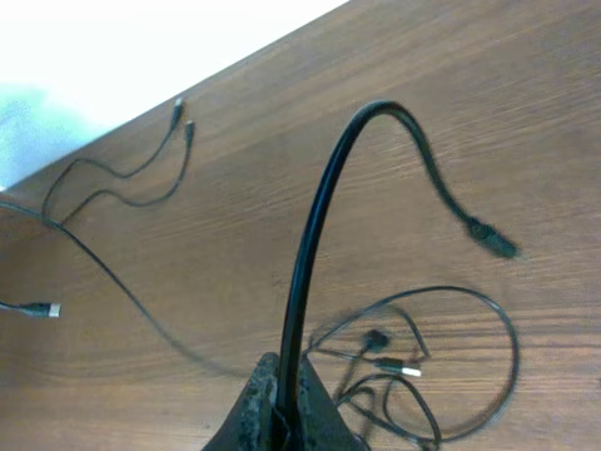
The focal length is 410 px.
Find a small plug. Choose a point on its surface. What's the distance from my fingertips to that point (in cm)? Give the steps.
Where the fingertips would meet: pixel (287, 374), depth ≈ 9.5 cm
Small plug: pixel (482, 232), depth ≈ 33.7 cm
Ahead = object depth − fingertip depth = 33.7 − 9.5 = 24.2 cm
Right of the fingertips ≈ 16.2 cm
Down from the fingertips ≈ -2.9 cm
Total distance = √(ahead² + right² + down²) = √(24.2² + 16.2² + (-2.9)²) = 29.3 cm
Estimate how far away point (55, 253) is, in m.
0.71
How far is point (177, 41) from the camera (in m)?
0.55
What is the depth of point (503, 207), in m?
0.33
